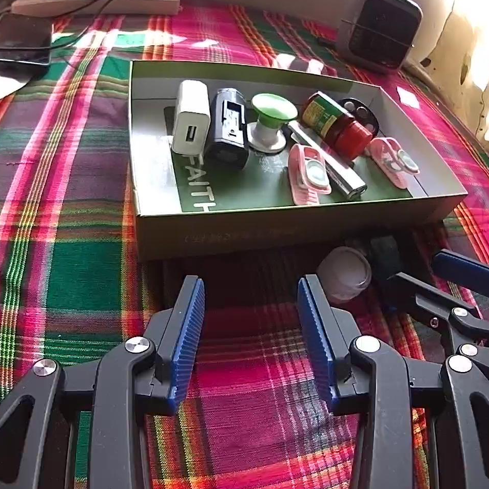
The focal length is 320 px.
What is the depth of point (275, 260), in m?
0.17
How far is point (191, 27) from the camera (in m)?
0.37
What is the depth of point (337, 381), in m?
0.07
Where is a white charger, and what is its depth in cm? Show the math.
Location: (191, 125)
Edge pixels: (174, 116), (210, 120)
Apparent size = √((210 − 174)² + (120 − 116)²) = 36 px
Physical size ≈ 2.2 cm
Depth = focal length × physical size ÷ apparent size = 320 × 2.2 ÷ 36 = 19.6 cm
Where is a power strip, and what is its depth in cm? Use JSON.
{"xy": [159, 0], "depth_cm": 36.6}
